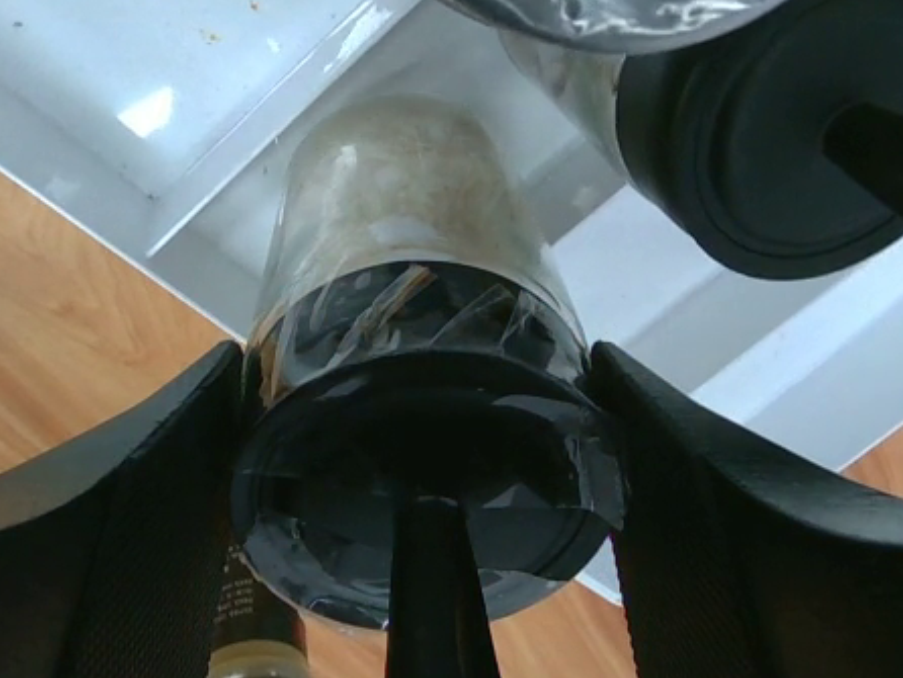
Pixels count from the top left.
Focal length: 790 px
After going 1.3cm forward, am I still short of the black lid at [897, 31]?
yes
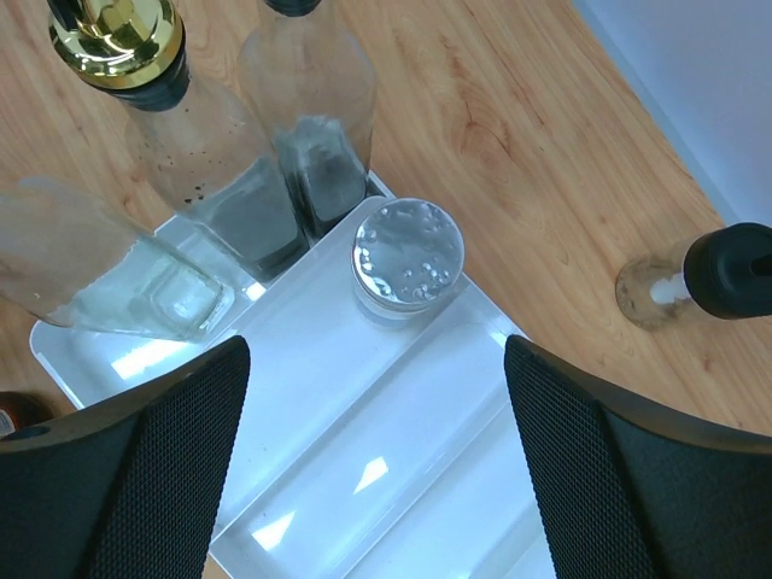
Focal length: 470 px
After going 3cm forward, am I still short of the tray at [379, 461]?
yes
